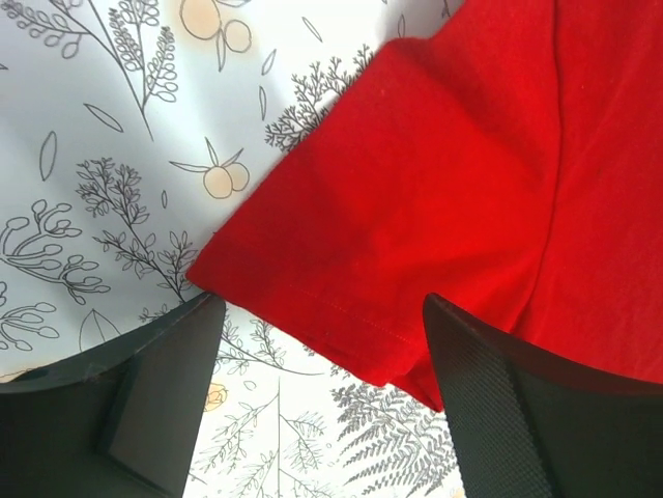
Query: How much more forward travel do the fingers need to be level with the table cover seen at (x=150, y=111), in cm? No need to be exact.
Result: 2 cm
Query: How much more forward travel do the fingers need to be level with the red t-shirt seen at (x=484, y=173)?
A. 22 cm
B. 6 cm
C. 11 cm
D. 43 cm
Result: B.
Query: Check whether the end effector's approach axis comes within 4.2 cm of the red t-shirt seen at (x=484, y=173).
A. Yes
B. No
Result: B.
Query: Do I correct left or right to get aligned with the table cover seen at (x=150, y=111)?
A. left
B. right
Result: A.
